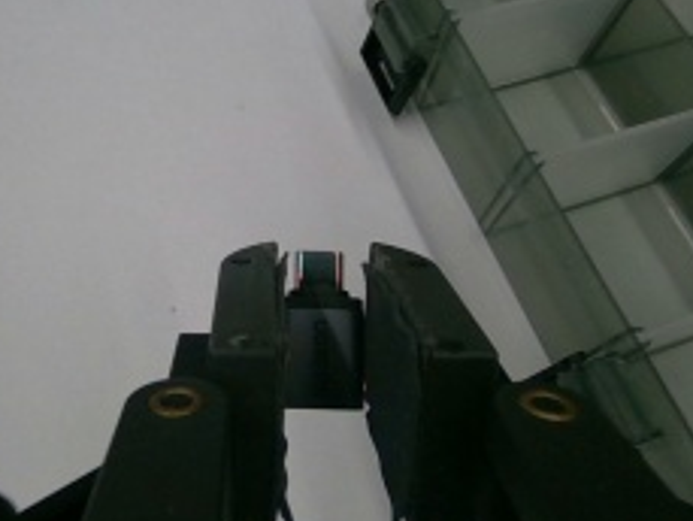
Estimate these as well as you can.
### For the log: distance between the black latch @ (391, 56) and point (467, 128)?
(A) 4.7 cm
(B) 6.5 cm
(C) 3.3 cm
C

### For the log: distance between point (646, 71) and point (267, 62)?
(A) 4.0 cm
(B) 11.9 cm
(C) 8.2 cm
(D) 5.7 cm
B

### For the log: distance between point (522, 274) and point (437, 298)?
(A) 51.8 cm
(B) 11.4 cm
(C) 18.9 cm
(D) 31.3 cm
B

### For the log: distance between point (204, 80) and point (558, 377)?
(A) 3.0 cm
(B) 14.3 cm
(C) 1.4 cm
(D) 6.5 cm
B

